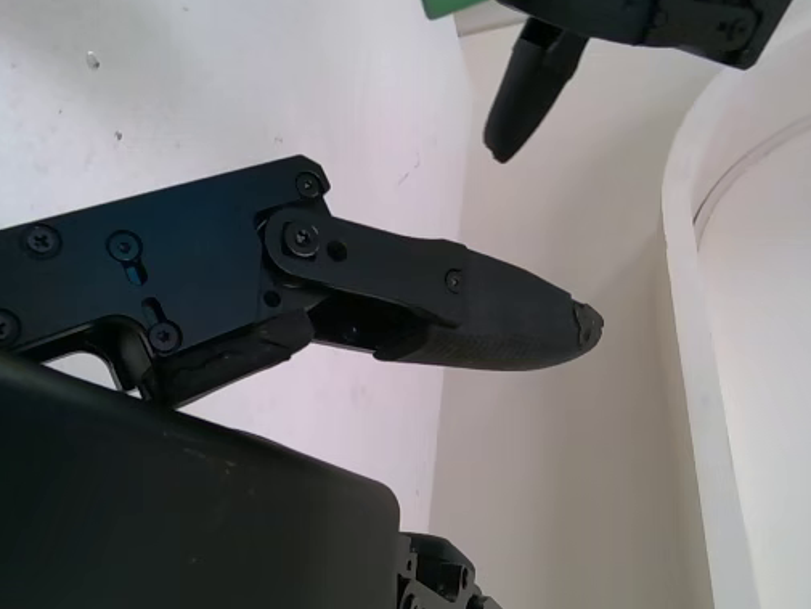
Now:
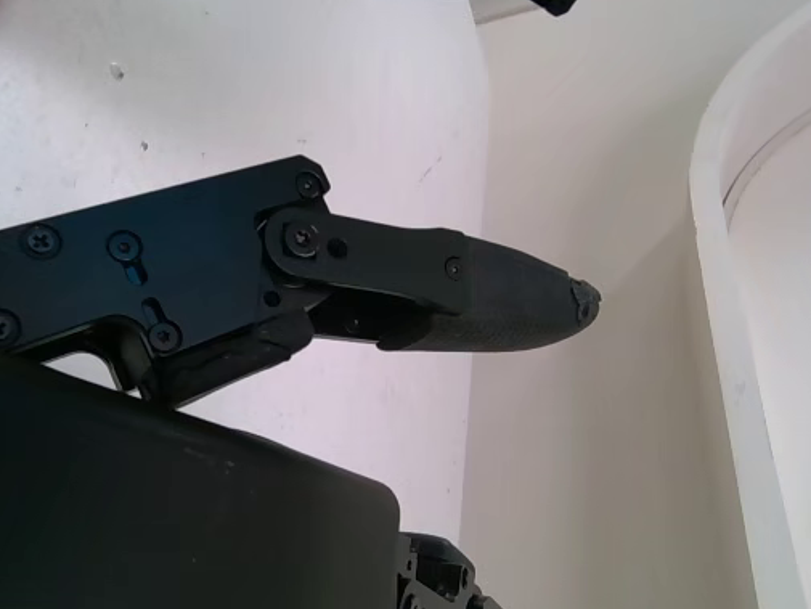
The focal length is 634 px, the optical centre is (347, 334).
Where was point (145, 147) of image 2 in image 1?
[119, 136]
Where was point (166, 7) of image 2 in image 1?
[145, 1]
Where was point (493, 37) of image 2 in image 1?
[472, 50]
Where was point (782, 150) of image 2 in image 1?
[752, 171]
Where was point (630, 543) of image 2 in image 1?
[594, 550]
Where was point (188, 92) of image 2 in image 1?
[165, 86]
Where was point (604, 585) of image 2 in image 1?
[568, 591]
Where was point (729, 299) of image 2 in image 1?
[696, 313]
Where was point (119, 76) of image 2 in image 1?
[95, 65]
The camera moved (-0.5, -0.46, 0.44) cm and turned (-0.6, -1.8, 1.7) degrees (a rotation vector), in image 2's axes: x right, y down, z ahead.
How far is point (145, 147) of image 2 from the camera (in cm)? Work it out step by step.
Same point in image 1: (119, 136)
Lens distortion: small
With the camera's turn undone = (119, 136) rotated by (0.6, 1.8, -1.7) degrees = (135, 137)
Shift in x = 135 − 145 = -10 px
Pixels from centre = 135 − 347 = -212 px
Depth = (focal length × move right − pixels from centre × move ahead) / shift = (634 × (-0.5) − (-212) × 0.44) / (-10) = (-317 − (-93.28)) / (-10) = -223.72 / (-10) = 22.4 cm
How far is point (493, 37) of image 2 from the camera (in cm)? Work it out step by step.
Same point in image 1: (472, 50)
Lens distortion: small
With the camera's turn undone = (472, 50) rotated by (0.6, 1.8, -1.7) degrees = (485, 36)
Shift in x = 485 − 493 = -8 px, too small to triangulate
Depth ≈ 120.9 cm
